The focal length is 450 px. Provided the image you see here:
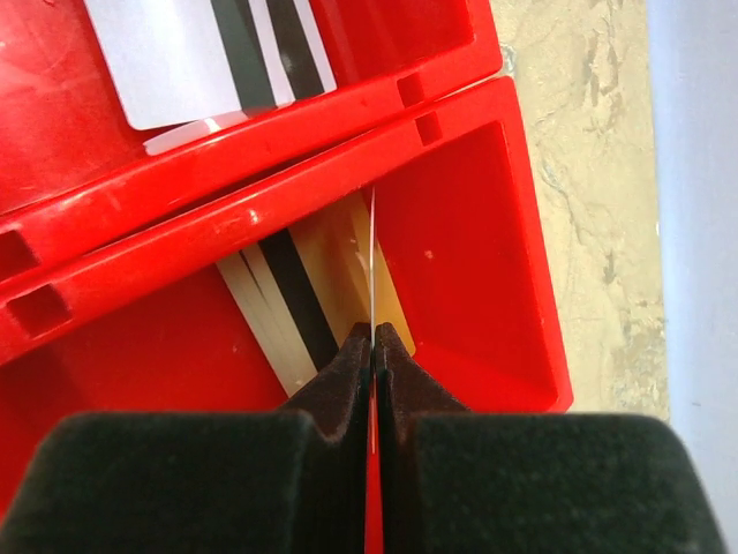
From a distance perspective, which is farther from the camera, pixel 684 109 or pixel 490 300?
pixel 684 109

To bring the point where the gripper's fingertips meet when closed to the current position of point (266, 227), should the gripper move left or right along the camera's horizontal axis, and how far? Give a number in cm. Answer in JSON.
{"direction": "left", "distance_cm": 2.0}

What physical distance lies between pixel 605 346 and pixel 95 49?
33.5cm

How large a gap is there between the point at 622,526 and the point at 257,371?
0.159m

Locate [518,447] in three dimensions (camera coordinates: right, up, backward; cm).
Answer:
(1.0, -1.2, -3.3)

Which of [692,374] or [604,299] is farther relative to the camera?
[692,374]

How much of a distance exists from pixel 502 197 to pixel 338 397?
8.4 cm

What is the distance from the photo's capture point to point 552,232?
0.272 m

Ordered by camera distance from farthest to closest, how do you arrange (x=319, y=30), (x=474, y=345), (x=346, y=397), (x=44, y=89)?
1. (x=474, y=345)
2. (x=319, y=30)
3. (x=44, y=89)
4. (x=346, y=397)

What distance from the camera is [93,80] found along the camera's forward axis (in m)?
0.135

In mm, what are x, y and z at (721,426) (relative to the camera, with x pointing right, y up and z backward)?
(306, -127, -397)

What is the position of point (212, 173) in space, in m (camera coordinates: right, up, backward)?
(-0.030, 0.020, -0.083)

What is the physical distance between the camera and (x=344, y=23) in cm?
15.3

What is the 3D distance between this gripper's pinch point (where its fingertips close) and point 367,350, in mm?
35

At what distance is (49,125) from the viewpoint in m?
0.131

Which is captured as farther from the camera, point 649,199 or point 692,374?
point 692,374

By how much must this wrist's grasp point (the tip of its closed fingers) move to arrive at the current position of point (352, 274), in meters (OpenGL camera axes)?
(-0.009, 0.020, -0.037)

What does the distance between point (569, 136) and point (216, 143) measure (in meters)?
0.243

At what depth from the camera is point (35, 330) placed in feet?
0.235

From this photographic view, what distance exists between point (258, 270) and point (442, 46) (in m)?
0.095

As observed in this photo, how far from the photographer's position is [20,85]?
0.126m

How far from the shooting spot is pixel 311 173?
0.091 m

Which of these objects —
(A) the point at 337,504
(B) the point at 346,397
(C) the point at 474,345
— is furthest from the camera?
(C) the point at 474,345

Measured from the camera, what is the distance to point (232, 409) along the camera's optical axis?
171 mm

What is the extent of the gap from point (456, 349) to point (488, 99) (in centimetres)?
10.9

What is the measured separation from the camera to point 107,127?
139 millimetres

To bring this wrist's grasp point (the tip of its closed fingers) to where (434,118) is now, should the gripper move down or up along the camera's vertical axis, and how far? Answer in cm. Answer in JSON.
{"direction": "up", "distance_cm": 5.6}
